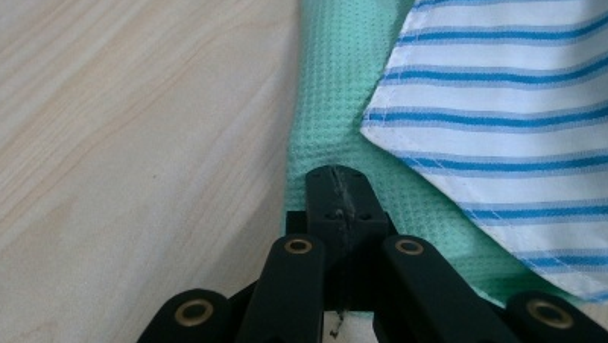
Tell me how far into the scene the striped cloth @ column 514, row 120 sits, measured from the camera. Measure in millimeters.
127
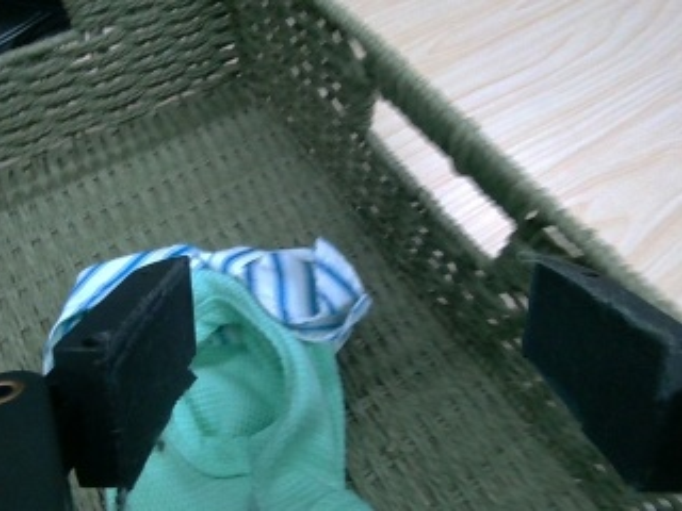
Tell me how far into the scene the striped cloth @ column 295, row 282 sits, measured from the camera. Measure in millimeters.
197
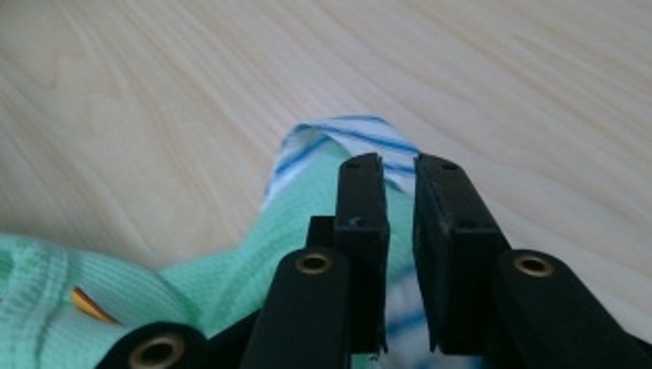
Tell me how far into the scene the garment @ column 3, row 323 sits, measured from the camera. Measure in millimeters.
142
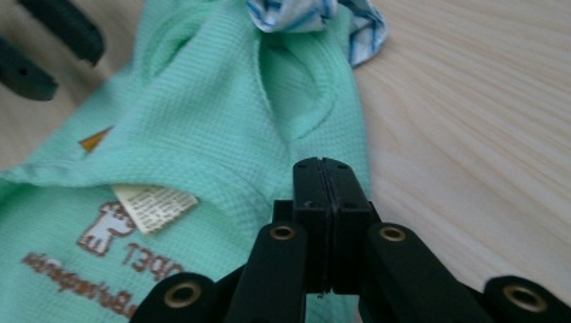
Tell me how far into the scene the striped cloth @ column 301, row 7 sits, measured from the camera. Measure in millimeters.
143
